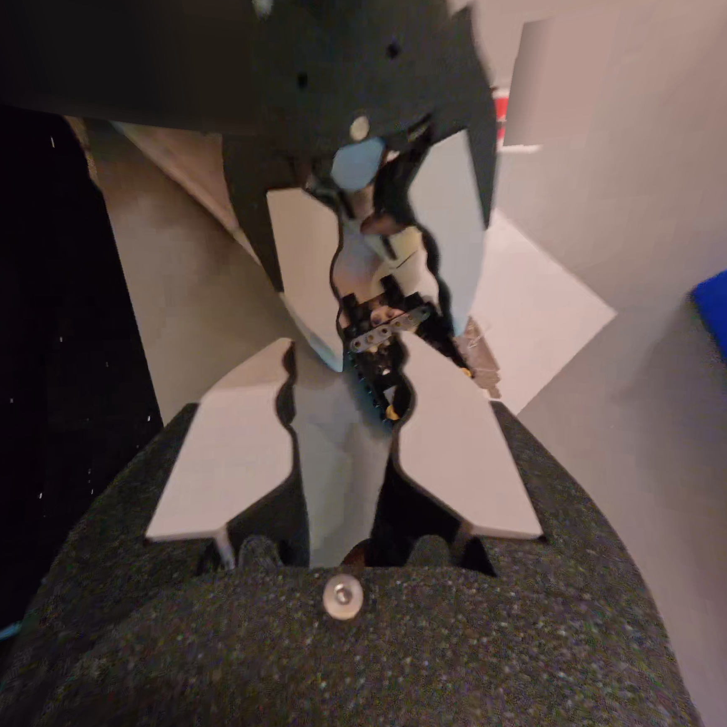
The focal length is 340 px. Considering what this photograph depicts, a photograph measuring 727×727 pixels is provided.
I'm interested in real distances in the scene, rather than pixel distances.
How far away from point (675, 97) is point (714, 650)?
31.9 centimetres

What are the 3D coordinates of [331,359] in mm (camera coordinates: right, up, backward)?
(-17, 2, -175)

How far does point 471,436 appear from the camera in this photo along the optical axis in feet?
0.272

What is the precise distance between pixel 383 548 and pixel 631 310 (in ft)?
0.631

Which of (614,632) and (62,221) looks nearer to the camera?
(614,632)

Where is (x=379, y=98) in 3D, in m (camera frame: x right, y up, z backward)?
(0.005, 0.089, -0.114)

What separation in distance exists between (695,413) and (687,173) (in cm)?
15.1

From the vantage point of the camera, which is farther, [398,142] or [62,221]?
[62,221]

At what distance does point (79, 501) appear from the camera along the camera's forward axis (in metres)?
0.220

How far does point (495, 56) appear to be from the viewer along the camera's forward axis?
234 millimetres

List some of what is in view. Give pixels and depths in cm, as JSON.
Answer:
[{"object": "model", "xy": [382, 353], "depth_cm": 18.4}, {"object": "sheet", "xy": [533, 310], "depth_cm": 19.9}]

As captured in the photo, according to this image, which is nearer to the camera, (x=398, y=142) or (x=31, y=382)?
(x=398, y=142)

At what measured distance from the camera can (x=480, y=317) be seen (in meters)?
0.197

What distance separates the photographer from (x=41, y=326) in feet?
0.645

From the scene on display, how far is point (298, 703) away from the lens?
4.0cm

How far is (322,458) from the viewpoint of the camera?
17.8 cm

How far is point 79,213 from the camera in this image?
0.211 meters

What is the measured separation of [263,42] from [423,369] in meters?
0.111
